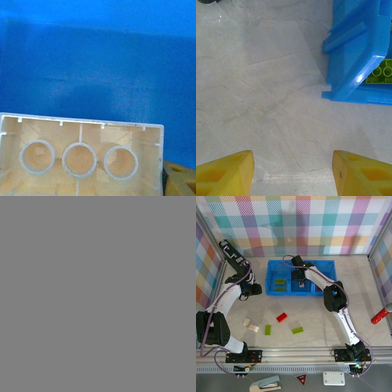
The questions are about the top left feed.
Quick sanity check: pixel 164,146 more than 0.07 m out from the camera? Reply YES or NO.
YES
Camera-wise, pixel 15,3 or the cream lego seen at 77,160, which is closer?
The cream lego seen at 77,160 is in front.
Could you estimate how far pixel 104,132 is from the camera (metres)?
0.077 m or so.
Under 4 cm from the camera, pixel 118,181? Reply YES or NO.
NO
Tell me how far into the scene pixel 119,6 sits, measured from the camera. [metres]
About 0.105 m from the camera.
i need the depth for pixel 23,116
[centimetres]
7.1 cm or so.
